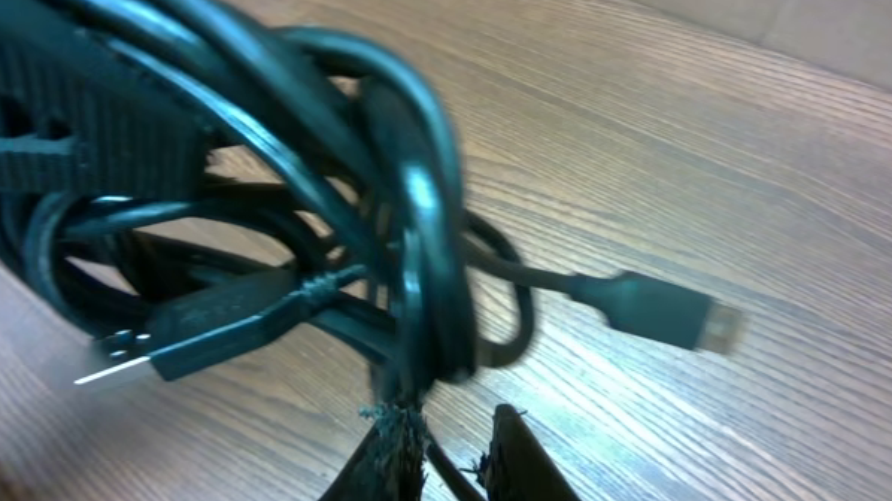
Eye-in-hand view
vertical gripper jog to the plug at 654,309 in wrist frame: 0.5 inches up.
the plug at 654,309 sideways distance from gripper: 1.7 inches to the right.
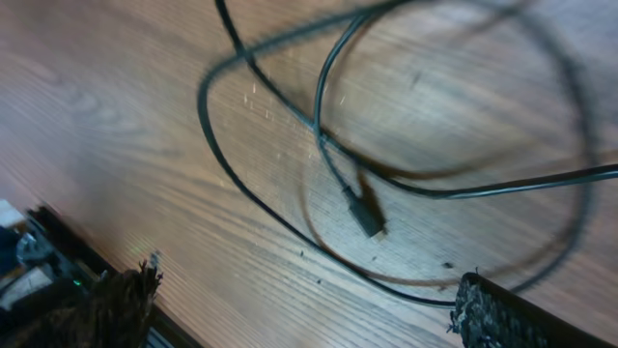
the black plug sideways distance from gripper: 1.5 inches to the right.
